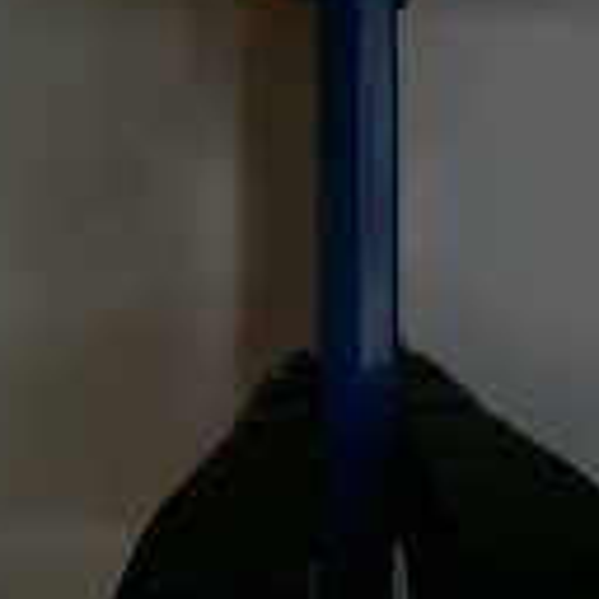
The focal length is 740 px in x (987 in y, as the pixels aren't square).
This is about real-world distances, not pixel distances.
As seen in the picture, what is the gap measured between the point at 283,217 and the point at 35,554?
7.5cm

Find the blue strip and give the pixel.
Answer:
(362, 133)

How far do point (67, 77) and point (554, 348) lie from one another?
0.113 m

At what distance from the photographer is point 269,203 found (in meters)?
0.158

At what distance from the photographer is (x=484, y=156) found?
0.152 metres

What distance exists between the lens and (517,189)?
5.97 inches

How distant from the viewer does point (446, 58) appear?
154 millimetres

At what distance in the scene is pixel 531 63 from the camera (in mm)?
154

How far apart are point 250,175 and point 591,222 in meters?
0.072

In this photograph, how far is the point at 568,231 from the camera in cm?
15.1

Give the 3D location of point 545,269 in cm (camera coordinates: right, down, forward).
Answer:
(5.1, -0.5, 15.0)

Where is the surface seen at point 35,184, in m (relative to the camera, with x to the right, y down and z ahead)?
(-0.058, -0.019, 0.162)

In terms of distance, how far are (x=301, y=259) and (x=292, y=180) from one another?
13 mm

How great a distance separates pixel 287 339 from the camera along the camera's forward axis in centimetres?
15.5

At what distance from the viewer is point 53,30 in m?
0.164
